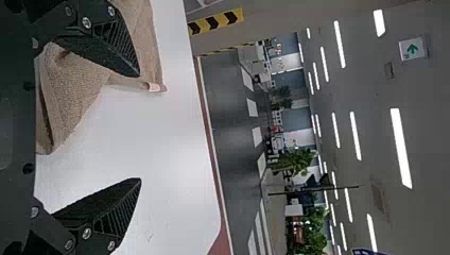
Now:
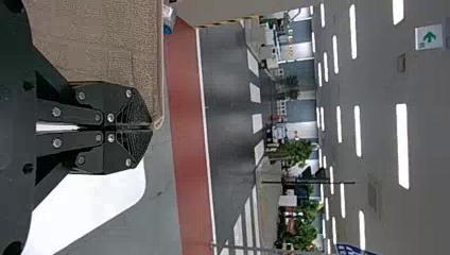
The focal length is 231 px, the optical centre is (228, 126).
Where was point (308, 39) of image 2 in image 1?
[295, 50]
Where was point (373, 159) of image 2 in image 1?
[373, 161]
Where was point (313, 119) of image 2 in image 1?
[309, 126]
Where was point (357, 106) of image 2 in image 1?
[352, 112]
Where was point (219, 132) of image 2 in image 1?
[225, 151]
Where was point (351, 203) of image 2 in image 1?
[357, 207]
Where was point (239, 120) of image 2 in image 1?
[241, 136]
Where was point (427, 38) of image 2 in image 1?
[410, 50]
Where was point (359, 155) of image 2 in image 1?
[359, 158]
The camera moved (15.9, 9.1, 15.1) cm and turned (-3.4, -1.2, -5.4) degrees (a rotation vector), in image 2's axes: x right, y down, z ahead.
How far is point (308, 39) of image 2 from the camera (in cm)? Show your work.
In image 1: (295, 50)
Lens distortion: small
Without the rotation = (295, 50) rotated by (3.4, 1.2, 5.4) degrees = (309, 41)
Parallax in y = 41 - 39 = 2 px, too small to triangulate
Estimated depth ≈ 1046.0 cm
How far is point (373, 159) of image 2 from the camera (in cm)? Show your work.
In image 1: (373, 161)
Lens distortion: small
Without the rotation = (373, 161) rotated by (3.4, 1.2, 5.4) degrees = (375, 161)
Parallax in x = 375 - 373 = 2 px, too small to triangulate
Estimated depth ≈ 481.7 cm
